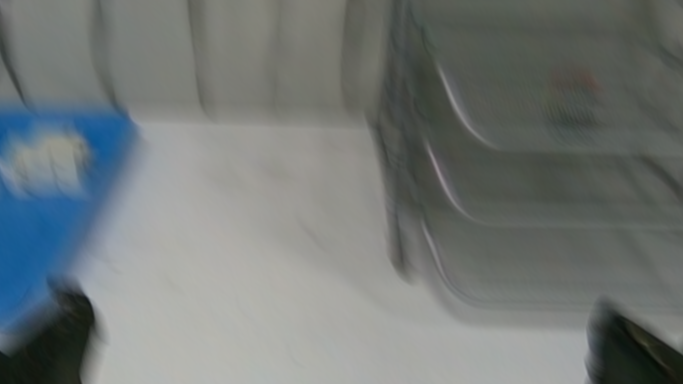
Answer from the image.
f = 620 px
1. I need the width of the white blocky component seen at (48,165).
3.3 inches
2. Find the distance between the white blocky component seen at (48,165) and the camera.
23.1 inches
